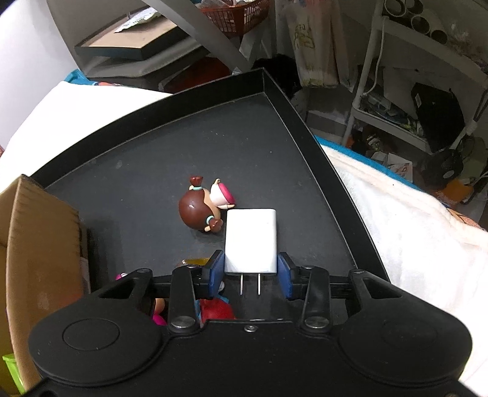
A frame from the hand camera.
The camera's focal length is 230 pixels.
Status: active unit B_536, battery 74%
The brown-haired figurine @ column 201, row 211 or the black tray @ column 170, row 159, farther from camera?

black tray

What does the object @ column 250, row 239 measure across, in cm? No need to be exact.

3

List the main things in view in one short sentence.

A black gripper, a small white block with two metal prongs, some small colourful toys, a dark tray, a cardboard box and some shelving are in view.

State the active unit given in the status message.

Unit B_536

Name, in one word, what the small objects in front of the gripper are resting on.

Tray

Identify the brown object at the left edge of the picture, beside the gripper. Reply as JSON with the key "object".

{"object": "cardboard box"}

